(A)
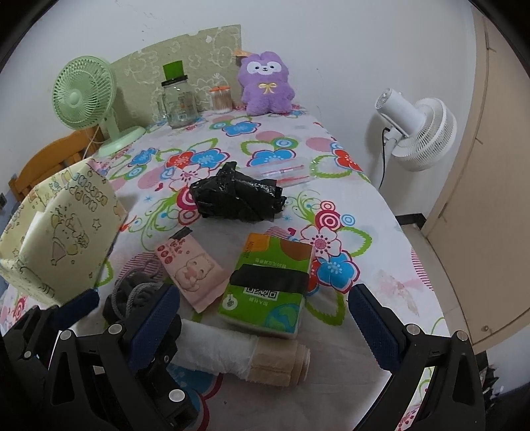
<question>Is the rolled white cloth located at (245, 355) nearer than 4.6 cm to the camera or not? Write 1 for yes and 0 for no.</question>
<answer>0</answer>
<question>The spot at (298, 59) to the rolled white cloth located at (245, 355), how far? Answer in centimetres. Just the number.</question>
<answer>70.4</answer>
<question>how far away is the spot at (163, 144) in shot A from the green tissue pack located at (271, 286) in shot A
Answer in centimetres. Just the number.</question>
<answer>41.5</answer>
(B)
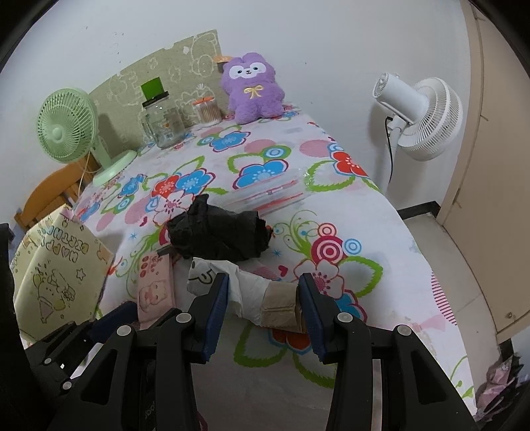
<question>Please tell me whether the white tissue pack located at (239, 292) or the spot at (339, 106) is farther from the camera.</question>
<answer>spot at (339, 106)</answer>
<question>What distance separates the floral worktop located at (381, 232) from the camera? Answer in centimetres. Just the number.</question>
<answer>16.4</answer>
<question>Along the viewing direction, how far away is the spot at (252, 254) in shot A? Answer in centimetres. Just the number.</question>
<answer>15.2</answer>
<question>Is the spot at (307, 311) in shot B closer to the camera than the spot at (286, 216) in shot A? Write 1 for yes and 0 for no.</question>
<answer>1</answer>
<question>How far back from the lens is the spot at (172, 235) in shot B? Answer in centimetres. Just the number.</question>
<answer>17.5</answer>
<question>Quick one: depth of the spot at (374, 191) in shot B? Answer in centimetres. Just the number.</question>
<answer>20.0</answer>
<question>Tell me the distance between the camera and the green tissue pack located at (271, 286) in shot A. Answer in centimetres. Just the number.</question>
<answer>13.5</answer>
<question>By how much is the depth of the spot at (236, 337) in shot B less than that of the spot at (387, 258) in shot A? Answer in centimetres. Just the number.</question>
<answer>3.6</answer>
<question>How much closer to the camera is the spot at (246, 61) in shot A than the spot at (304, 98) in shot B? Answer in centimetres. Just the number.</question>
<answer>10.4</answer>
